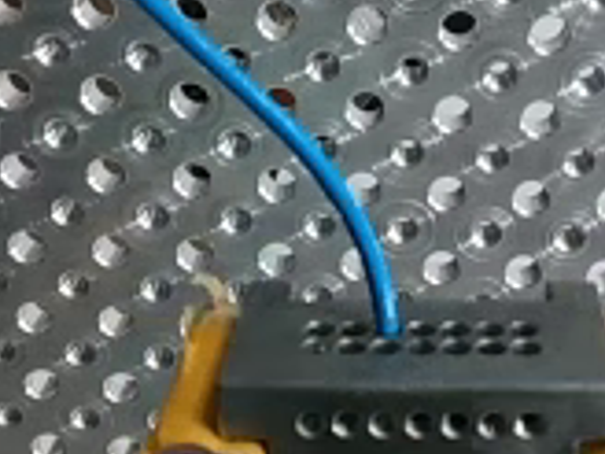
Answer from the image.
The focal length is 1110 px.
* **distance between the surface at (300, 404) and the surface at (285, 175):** 15.4 cm
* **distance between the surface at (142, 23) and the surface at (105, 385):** 9.8 cm
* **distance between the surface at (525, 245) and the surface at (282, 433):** 16.1 cm
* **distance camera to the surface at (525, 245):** 26.4 cm
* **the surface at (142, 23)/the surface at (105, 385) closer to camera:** the surface at (142, 23)
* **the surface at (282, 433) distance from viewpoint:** 11.4 cm
